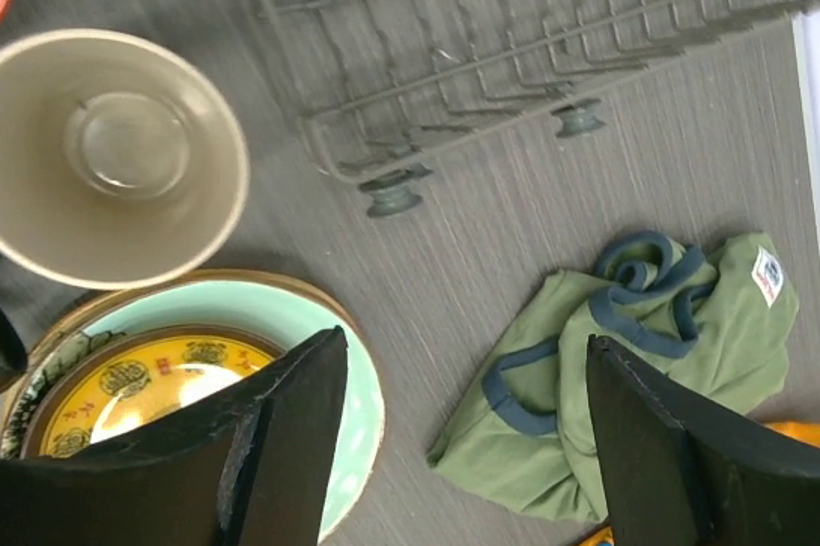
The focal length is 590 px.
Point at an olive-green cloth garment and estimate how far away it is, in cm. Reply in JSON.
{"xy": [709, 318], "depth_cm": 47.4}
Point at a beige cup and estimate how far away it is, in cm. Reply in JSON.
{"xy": [121, 167], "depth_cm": 30.7}
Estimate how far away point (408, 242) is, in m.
0.394
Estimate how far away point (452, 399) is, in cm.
44.0
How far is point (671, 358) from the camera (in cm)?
45.9
